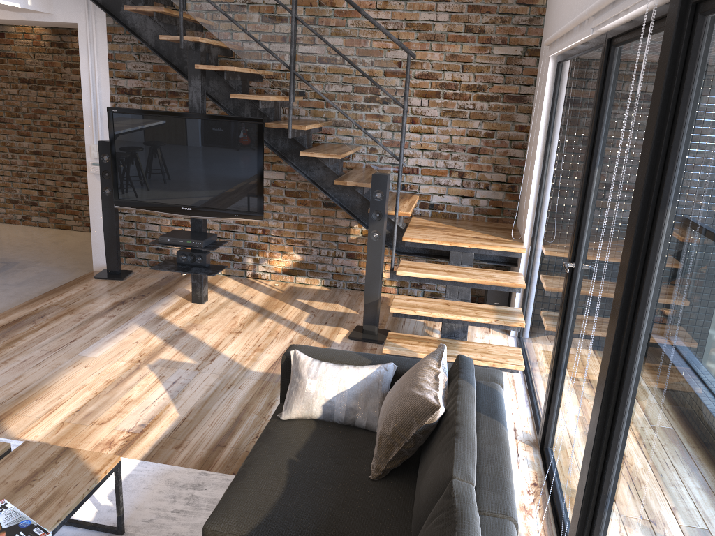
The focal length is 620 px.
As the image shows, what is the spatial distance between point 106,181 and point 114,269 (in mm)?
784

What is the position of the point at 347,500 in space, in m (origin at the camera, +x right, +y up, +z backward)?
(-0.04, -0.78, -2.16)

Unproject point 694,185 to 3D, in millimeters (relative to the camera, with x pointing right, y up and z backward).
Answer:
(867, 237, -1593)

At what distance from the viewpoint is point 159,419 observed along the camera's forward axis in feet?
10.8

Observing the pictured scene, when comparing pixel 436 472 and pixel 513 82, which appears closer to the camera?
pixel 436 472

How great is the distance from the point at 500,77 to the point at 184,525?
4.00 meters

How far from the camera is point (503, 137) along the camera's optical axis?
5.06m

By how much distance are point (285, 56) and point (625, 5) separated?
102 inches

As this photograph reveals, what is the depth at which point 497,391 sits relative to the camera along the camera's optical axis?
2571mm

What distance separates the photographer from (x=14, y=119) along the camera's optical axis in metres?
7.67

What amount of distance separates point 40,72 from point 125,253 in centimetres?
313

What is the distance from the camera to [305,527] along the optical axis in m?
2.03

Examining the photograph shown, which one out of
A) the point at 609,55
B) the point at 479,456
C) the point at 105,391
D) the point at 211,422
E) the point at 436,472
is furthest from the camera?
the point at 105,391

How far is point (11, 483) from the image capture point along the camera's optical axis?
85.2 inches

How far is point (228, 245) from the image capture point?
5.74 metres

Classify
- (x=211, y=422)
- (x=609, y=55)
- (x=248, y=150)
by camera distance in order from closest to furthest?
(x=609, y=55), (x=211, y=422), (x=248, y=150)

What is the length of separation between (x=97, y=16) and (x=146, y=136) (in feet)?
5.27

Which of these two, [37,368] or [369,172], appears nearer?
[37,368]

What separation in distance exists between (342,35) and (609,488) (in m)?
3.25

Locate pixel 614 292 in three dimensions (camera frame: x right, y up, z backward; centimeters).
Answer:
(93, -5, -225)

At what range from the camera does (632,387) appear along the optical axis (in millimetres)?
1915

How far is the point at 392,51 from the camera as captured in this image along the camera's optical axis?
5.02 meters

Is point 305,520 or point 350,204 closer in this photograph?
point 305,520
